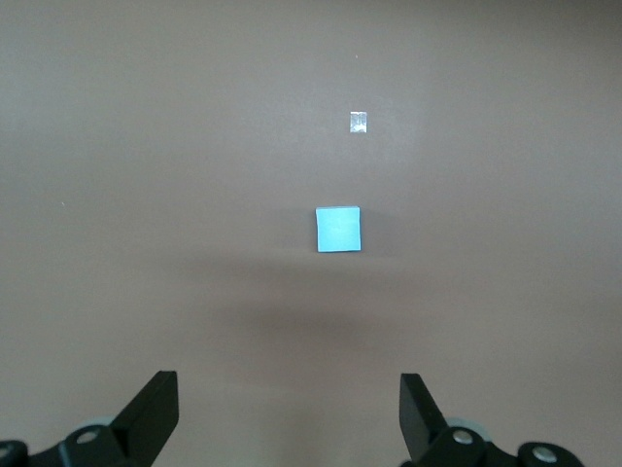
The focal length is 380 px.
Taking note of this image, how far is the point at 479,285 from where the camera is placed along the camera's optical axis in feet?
1.947

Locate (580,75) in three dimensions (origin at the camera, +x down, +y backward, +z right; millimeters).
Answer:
(-236, -543, 388)

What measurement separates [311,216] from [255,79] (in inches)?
8.64

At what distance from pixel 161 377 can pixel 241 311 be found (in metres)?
0.476

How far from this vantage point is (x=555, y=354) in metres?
0.608

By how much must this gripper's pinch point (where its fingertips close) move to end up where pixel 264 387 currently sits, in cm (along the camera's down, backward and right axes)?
(18.8, -46.4, -7.2)

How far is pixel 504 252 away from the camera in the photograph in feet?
1.919

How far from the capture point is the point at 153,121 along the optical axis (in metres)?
0.567

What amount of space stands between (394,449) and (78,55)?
0.801 m

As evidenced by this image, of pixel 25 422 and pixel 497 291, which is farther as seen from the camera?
pixel 25 422

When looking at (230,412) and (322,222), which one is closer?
(322,222)

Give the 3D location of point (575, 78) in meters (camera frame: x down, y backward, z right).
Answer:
(-0.232, -0.544, 0.381)

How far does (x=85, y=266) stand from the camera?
0.603 metres

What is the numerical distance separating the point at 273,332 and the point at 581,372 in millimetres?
508

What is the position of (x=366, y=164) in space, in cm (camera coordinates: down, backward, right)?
(-11.0, -57.0, 8.0)

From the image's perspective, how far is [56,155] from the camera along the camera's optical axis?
0.578m

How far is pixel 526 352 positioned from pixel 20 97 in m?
0.885

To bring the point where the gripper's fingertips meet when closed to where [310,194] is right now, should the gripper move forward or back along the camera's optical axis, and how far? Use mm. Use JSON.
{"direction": "forward", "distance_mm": 414}

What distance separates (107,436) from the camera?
10.5 cm

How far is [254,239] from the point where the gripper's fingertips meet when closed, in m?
0.439

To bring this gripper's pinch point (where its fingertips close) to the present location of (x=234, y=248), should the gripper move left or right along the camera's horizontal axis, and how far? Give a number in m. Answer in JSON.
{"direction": "left", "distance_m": 0.115}

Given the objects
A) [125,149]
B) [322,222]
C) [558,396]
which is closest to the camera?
[322,222]

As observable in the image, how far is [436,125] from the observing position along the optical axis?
1.832 feet

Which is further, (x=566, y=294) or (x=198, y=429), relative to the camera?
(x=198, y=429)

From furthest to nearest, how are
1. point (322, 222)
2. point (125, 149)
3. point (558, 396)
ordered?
point (558, 396)
point (125, 149)
point (322, 222)

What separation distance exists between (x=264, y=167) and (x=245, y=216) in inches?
3.18

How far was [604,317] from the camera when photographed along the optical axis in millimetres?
597
